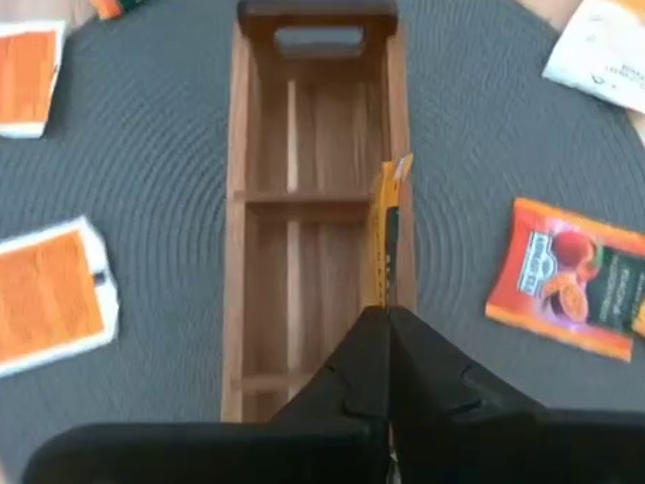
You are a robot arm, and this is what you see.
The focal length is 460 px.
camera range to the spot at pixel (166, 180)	9.8 in
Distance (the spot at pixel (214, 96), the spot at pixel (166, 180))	2.1 in
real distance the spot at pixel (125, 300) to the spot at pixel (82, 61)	5.4 in
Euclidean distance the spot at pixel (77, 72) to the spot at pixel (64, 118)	1.1 in
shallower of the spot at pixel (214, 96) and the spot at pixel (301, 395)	The spot at pixel (301, 395)
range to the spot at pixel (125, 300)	9.4 in
